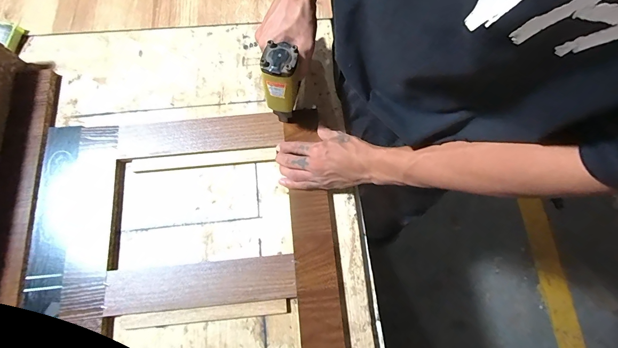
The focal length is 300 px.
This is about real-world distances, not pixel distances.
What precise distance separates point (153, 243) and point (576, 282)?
5.833ft

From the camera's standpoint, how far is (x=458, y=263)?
50.29 inches

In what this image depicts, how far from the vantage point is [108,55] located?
0.56 metres

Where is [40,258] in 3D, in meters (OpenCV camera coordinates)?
(-0.389, 0.123, 0.440)

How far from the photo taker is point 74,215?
1.496 ft

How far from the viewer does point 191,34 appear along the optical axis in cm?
57.6

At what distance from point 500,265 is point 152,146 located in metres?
1.36

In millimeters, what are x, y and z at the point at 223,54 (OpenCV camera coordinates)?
(-159, -221, 562)

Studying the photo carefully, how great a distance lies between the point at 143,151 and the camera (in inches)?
19.26

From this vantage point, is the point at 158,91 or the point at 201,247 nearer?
the point at 201,247

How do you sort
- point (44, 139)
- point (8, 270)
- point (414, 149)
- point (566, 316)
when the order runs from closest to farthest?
point (414, 149) < point (8, 270) < point (44, 139) < point (566, 316)

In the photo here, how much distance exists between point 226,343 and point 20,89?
22.05 inches

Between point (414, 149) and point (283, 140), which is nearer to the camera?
point (414, 149)

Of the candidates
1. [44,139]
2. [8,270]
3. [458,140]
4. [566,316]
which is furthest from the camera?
[566,316]

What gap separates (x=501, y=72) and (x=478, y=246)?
125.6 cm

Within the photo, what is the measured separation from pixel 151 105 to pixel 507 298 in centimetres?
142.8

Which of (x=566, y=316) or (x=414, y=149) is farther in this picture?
(x=566, y=316)

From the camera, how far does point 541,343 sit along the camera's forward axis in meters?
1.15

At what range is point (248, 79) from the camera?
1.795 ft

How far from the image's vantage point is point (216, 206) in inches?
19.05

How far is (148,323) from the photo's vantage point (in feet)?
1.40

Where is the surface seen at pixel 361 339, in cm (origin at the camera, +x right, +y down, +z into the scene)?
(7.5, 23.6, 43.2)

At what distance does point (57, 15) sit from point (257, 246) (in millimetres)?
589
